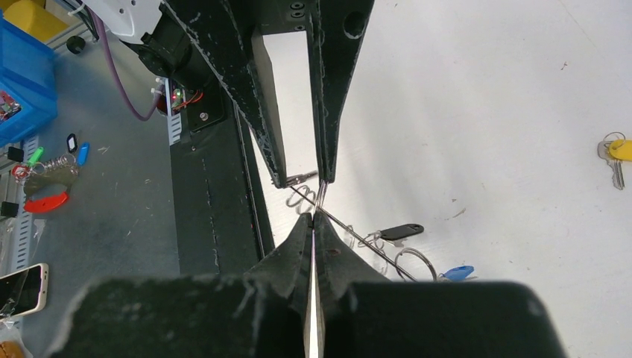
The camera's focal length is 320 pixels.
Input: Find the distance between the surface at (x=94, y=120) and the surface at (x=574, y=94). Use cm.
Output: 79.1cm.
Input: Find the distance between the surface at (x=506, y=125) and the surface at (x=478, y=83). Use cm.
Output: 6.6cm.
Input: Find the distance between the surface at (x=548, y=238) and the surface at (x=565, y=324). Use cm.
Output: 8.3cm.
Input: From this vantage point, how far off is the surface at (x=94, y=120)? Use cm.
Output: 63.9cm.
